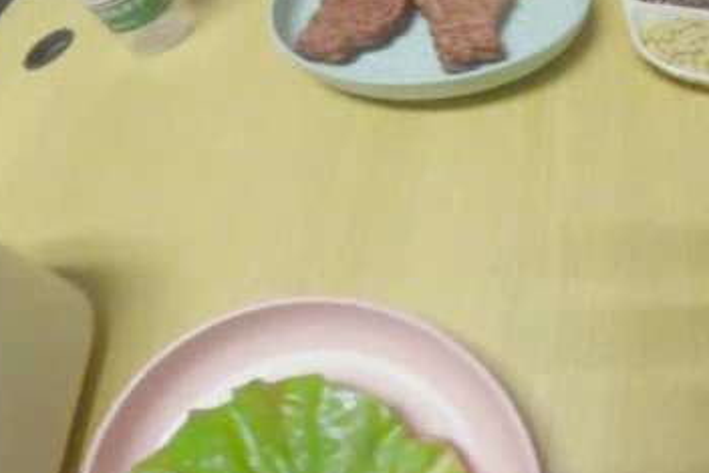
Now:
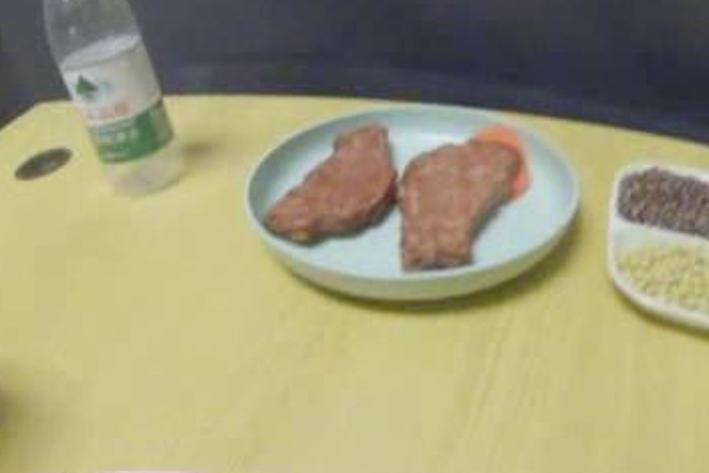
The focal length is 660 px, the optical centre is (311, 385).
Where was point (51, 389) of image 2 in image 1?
[145, 250]
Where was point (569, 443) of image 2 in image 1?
[635, 210]
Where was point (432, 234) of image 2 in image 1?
[461, 33]
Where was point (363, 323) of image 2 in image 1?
[419, 123]
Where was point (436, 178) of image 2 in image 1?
out of view
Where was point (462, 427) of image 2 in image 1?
[537, 207]
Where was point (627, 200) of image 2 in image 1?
out of view
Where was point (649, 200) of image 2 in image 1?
out of view
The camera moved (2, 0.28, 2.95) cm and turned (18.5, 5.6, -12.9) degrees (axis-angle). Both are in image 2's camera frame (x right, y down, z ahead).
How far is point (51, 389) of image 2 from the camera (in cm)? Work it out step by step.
In image 1: (145, 250)
Lens distortion: too large to triangulate
Estimated depth: about 35.0 cm
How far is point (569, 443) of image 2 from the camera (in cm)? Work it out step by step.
In image 1: (635, 210)
Lens distortion: too large to triangulate
Estimated depth: about 28.4 cm
